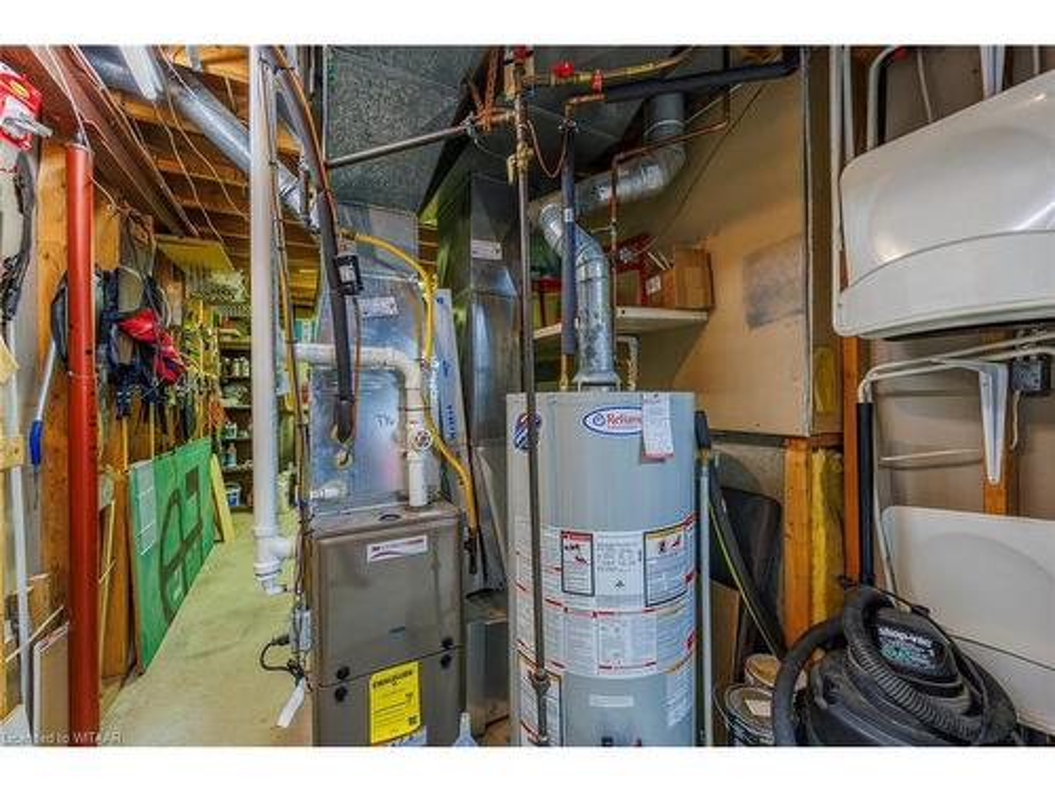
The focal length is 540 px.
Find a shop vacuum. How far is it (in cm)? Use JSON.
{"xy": [883, 669], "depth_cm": 108.6}
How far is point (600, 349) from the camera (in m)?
1.524
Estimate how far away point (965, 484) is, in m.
1.266
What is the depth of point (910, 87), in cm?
135.3
